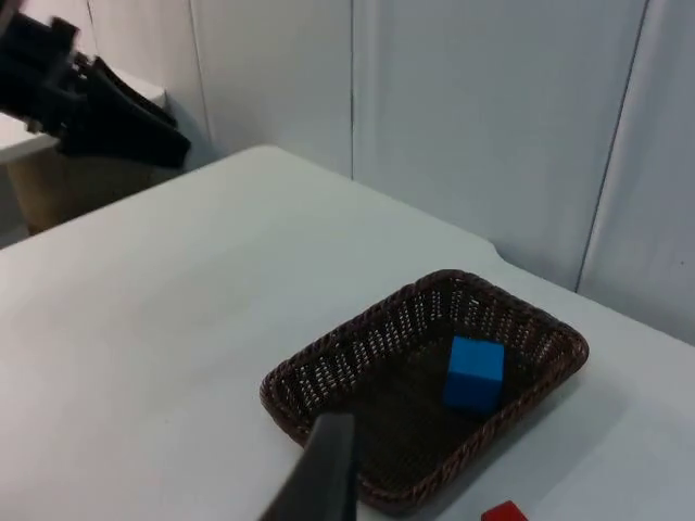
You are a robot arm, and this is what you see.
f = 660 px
<question>Point to the basket, then give the depth in millimeters.</question>
<answer>[326, 375], 657 millimeters</answer>
